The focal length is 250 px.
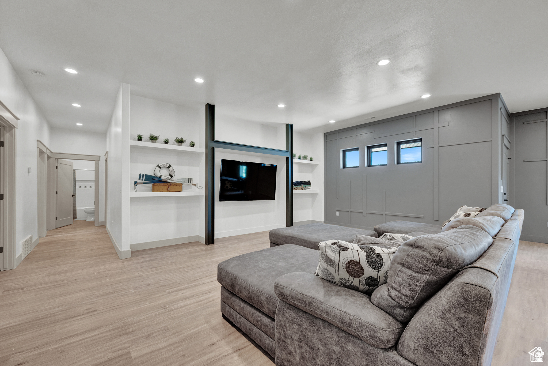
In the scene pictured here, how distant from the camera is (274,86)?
3723 mm

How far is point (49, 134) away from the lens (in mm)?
5879

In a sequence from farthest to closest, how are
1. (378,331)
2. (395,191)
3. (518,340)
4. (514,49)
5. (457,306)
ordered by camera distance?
(395,191) > (514,49) > (518,340) > (378,331) > (457,306)

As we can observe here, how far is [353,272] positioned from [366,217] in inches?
194

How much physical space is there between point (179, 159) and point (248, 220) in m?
2.05

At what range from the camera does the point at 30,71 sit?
3.22m

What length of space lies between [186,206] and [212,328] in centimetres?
312

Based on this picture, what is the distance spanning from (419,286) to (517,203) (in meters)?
5.77

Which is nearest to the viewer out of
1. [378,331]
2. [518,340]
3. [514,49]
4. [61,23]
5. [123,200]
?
[378,331]

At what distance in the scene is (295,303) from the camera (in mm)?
1259

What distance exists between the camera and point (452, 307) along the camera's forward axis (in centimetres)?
79

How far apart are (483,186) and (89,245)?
6.96 metres

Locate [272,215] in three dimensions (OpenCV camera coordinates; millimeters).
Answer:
(-43, 811, 6094)

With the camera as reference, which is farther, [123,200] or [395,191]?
[395,191]

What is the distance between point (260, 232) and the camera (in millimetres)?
5770

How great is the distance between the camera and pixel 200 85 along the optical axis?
367cm

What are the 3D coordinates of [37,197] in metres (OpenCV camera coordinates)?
(-4.33, 0.27, 4.52)

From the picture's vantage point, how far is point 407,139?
16.8 ft

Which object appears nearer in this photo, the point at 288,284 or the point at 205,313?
the point at 288,284

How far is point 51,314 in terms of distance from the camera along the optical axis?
6.82ft

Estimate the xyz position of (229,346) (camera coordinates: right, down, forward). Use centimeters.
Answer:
(-30, 110, 166)

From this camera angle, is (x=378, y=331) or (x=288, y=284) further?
(x=288, y=284)

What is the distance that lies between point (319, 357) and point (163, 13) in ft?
9.11
